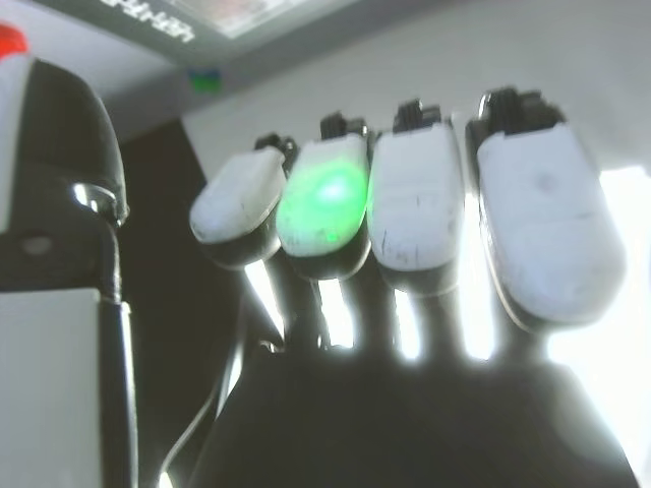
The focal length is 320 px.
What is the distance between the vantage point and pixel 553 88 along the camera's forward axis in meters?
0.322

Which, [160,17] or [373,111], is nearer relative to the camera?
[160,17]

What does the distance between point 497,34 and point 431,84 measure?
8.3cm

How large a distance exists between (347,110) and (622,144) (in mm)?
297

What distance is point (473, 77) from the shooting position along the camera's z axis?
1.135 ft

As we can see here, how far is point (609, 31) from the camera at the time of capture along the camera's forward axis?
0.987 ft

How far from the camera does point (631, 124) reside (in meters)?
0.305

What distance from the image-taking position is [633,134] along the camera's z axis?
306 millimetres

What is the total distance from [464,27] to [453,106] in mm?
84

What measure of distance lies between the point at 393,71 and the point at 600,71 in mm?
213

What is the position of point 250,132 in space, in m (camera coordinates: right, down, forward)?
(-0.132, -0.158, 0.439)

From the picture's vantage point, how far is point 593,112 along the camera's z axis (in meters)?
0.315

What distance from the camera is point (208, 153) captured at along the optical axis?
0.466 meters

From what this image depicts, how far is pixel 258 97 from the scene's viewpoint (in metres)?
0.428

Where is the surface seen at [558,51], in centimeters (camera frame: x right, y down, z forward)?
(21.9, -20.1, 31.6)

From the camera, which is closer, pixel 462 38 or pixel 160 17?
pixel 160 17

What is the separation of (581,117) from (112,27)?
443 mm

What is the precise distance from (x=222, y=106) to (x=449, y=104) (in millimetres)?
307

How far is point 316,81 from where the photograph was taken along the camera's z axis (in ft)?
1.312

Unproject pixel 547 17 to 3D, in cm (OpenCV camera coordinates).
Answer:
(20.7, -23.6, 31.4)
